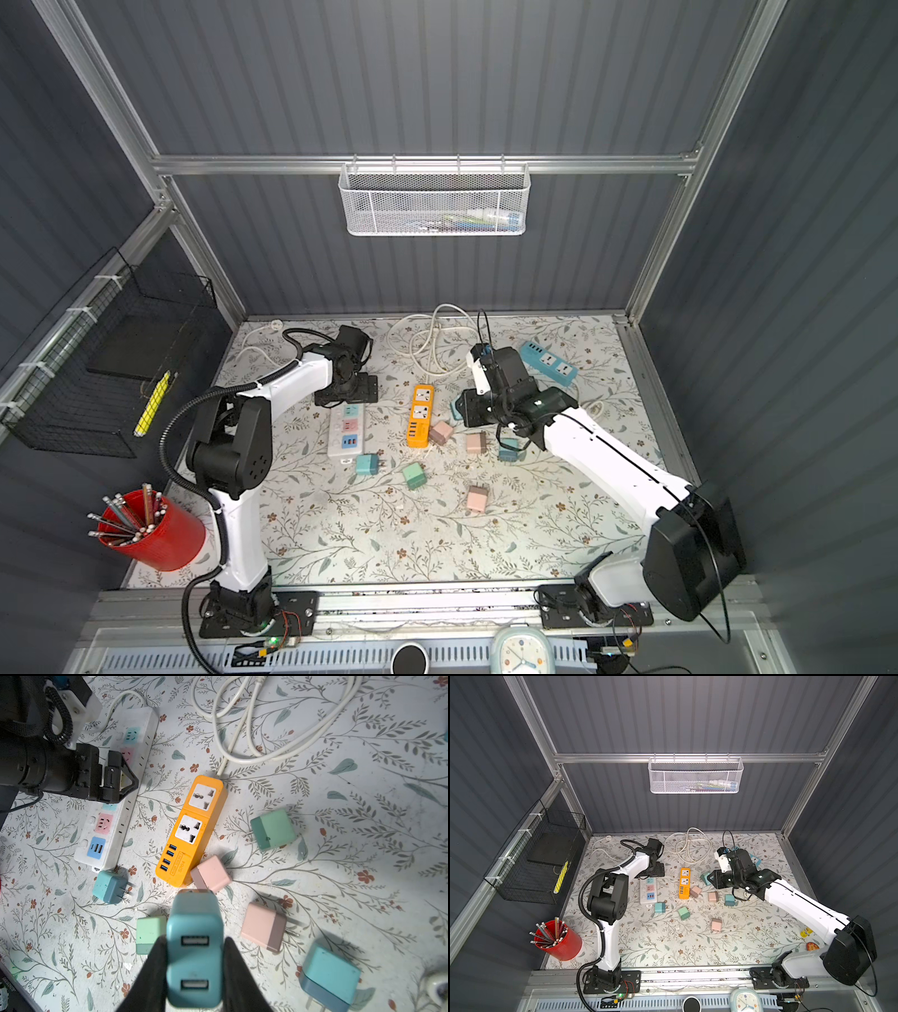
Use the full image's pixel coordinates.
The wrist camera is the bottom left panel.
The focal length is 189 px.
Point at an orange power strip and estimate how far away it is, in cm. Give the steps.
Position in the image: (193, 830)
Opposite edges: (169, 883), (216, 778)
Size in the image = √((216 − 169)² + (883 − 778)²) = 115 px
Physical size ≈ 15.8 cm
Depth = focal length × physical size / size in the image = 189 × 15.8 / 115 = 26.0 cm
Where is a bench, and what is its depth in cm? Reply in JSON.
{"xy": [344, 850], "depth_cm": 23.1}
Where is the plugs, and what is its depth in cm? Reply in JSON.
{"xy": [262, 926], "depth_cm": 22.0}
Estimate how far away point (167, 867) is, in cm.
27.7
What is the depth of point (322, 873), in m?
0.23
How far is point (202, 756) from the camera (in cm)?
33.5
